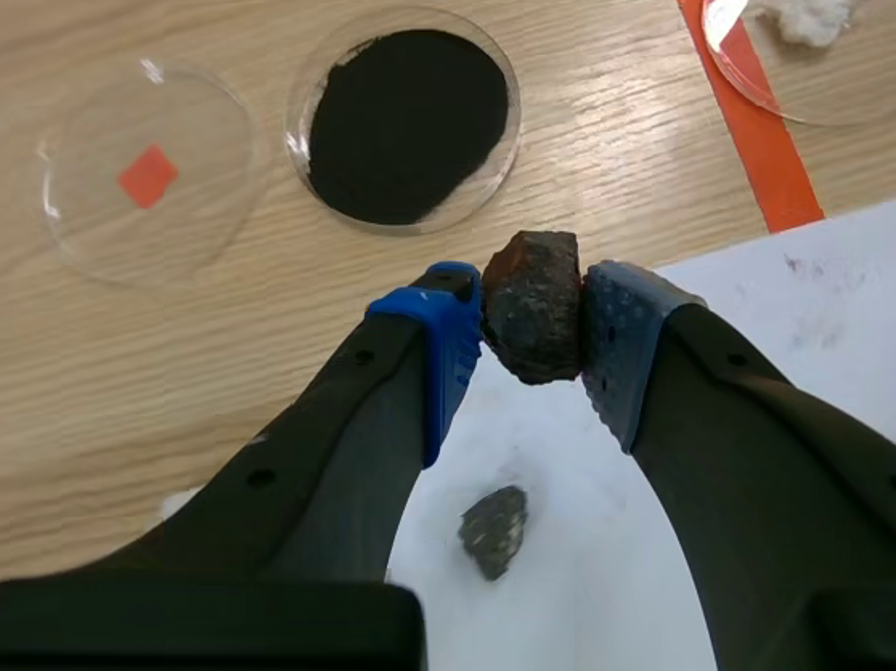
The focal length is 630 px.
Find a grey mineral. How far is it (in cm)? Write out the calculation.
Location: (495, 527)
Edges: (469, 554), (527, 511)
Size in pixels = √((527 − 469)² + (554 − 511)²) = 72 px
Physical size ≈ 2.2 cm
Distance from the camera = focal length × physical size ÷ size in pixels = 630 × 2.2 ÷ 72 = 19.2 cm
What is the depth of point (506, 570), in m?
0.205
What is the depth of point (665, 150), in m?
0.232
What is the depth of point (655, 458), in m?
0.118
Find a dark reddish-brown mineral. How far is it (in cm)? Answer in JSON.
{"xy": [533, 307], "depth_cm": 13.3}
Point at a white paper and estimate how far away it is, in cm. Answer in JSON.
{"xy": [834, 326], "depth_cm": 21.3}
